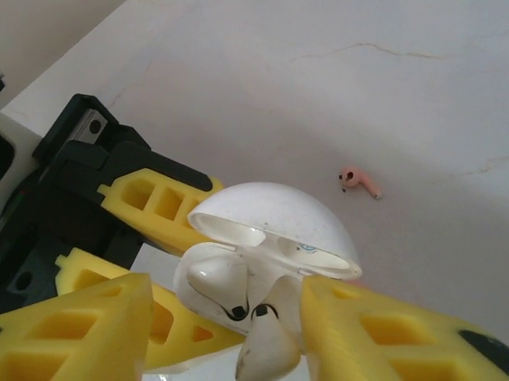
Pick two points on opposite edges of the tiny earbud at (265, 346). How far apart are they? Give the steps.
True size ≈ 1.3 cm
Edges: (246, 340), (299, 358)
Apparent size = √((299 − 246)² + (358 − 340)²) = 56 px
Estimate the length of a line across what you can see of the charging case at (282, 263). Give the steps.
True size ≈ 4.2 cm
Edges: (198, 244), (350, 279)
Apparent size = √((350 − 198)² + (279 − 244)²) = 156 px
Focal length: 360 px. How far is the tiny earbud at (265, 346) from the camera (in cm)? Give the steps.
Distance = focal length × true size / apparent size = 360 × 1.3 / 56 = 8.4 cm
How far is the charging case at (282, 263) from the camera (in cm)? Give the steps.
Distance = focal length × true size / apparent size = 360 × 4.2 / 156 = 9.7 cm
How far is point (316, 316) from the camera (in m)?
0.08
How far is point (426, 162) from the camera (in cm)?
24.7
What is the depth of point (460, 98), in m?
0.26
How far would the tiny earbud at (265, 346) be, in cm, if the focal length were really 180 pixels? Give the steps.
Distance = focal length × true size / apparent size = 180 × 1.3 / 56 = 4.2 cm
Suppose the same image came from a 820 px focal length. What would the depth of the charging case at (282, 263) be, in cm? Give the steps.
Distance = focal length × true size / apparent size = 820 × 4.2 / 156 = 22.1 cm
